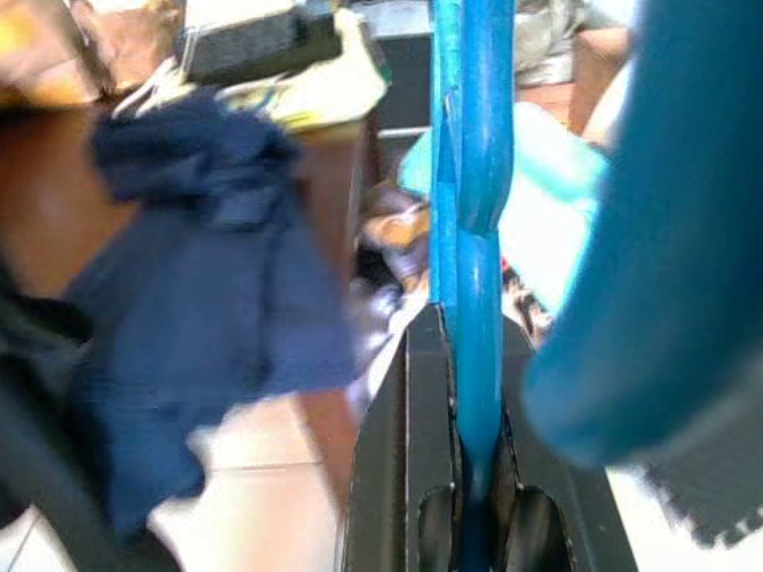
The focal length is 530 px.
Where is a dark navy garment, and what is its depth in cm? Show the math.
Location: (214, 304)
Edge pixels: (94, 335), (322, 260)
Apparent span = √((322 − 94)² + (335 − 260)²) = 240 px
Real span ≈ 16.7 cm
Distance = focal length × real span ÷ apparent span = 530 × 16.7 ÷ 240 = 36.9 cm
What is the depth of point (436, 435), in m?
0.068
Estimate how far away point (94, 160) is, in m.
0.449
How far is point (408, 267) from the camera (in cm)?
64.2
